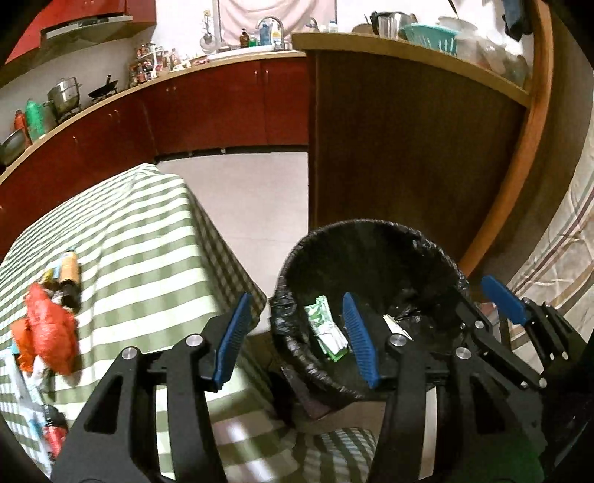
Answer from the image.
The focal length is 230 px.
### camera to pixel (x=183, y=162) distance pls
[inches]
Maybe 66.8 in.

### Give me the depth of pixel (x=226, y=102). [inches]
That's 54.0 in.

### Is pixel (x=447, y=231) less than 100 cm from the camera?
Yes

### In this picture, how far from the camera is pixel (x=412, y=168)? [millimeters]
The depth is 487 mm.

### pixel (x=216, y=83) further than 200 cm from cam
No

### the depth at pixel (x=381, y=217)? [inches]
Somewhere near 24.0 in.

